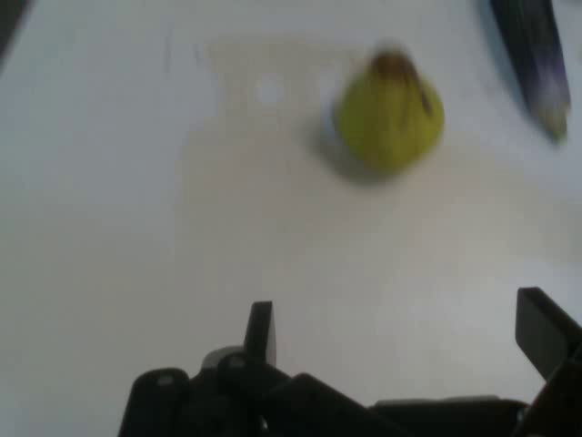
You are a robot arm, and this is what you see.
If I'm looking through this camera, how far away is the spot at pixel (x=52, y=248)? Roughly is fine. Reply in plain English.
The distance from the camera to the spot at pixel (x=52, y=248) is 0.39 metres.
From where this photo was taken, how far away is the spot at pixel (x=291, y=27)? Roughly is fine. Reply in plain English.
The z-distance from the camera to the spot at pixel (x=291, y=27) is 0.46 metres.
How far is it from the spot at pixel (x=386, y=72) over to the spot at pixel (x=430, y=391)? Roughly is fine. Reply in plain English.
The spot at pixel (x=386, y=72) and the spot at pixel (x=430, y=391) sit about 0.21 metres from each other.
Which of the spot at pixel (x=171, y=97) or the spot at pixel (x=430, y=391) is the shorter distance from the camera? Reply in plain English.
Of the spot at pixel (x=171, y=97) and the spot at pixel (x=430, y=391), nearest the camera position is the spot at pixel (x=430, y=391).
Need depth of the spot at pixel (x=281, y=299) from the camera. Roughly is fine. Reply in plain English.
Seen from the camera, the spot at pixel (x=281, y=299) lies at a depth of 0.39 metres.
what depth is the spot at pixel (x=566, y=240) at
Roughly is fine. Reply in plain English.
The camera is separated from the spot at pixel (x=566, y=240) by 0.42 metres.
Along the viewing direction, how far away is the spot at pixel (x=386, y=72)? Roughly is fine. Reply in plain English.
The camera is separated from the spot at pixel (x=386, y=72) by 0.36 metres.
